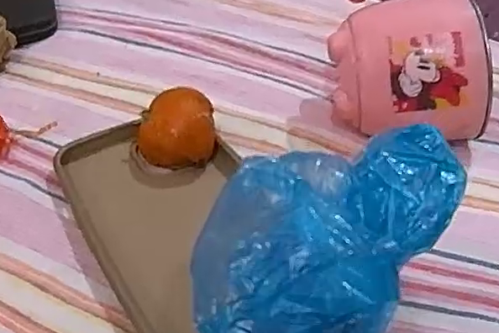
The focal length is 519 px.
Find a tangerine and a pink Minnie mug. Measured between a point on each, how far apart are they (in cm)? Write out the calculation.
Tangerine: pixel (175, 128), depth ≈ 21.5 cm
Pink Minnie mug: pixel (413, 76), depth ≈ 22.8 cm
Gap in the image plane ≈ 10.8 cm
Depth gap = 22.8 − 21.5 = 1.3 cm
Straight-line distance = √(gap in the image plane² + depth gap²) = √(10.8² + 1.3²) = 10.9 cm
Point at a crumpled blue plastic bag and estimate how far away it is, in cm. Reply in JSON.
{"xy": [313, 269], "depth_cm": 9.1}
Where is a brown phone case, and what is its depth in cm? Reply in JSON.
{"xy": [146, 235], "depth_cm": 19.6}
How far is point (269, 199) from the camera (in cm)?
10.4
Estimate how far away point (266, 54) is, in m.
0.31
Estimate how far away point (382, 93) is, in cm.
23.5
